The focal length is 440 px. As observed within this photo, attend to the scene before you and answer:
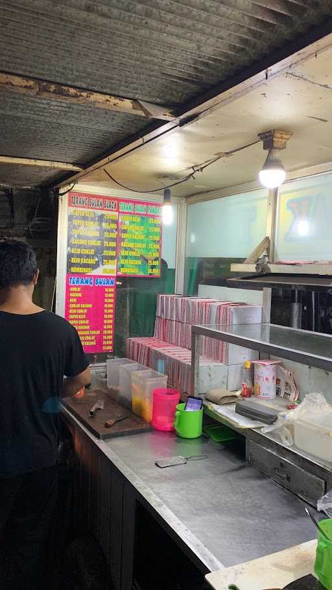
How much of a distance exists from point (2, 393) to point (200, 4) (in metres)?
1.60

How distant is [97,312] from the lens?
3492mm

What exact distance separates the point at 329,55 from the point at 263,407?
5.07 ft

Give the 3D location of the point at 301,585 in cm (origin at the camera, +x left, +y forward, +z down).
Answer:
(-35, 116, 76)

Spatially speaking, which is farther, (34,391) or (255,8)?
(34,391)

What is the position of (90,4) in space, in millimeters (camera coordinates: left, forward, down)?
(190, 1113, -731)

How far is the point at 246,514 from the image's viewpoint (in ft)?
5.40

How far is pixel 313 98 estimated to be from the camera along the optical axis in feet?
4.94

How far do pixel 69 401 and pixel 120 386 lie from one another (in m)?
0.35

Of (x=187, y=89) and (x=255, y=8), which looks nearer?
(x=255, y=8)

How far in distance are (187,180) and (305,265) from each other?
1495mm

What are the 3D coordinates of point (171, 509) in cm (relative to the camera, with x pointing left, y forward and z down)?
(-2, 165, 80)

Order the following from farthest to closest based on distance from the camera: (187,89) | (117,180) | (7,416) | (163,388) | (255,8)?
1. (117,180)
2. (163,388)
3. (7,416)
4. (187,89)
5. (255,8)

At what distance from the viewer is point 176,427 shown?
92.0 inches

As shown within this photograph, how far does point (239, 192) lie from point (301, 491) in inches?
78.2

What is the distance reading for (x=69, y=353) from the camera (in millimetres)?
2072

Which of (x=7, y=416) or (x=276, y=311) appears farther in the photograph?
(x=276, y=311)

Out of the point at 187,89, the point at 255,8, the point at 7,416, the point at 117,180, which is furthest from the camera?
the point at 117,180

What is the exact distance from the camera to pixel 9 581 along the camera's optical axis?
2.03 m

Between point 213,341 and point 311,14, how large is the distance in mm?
1906

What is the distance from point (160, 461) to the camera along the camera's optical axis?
2033mm

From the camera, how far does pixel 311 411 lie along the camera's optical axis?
1.90 m

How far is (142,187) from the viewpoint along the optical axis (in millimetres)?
3359
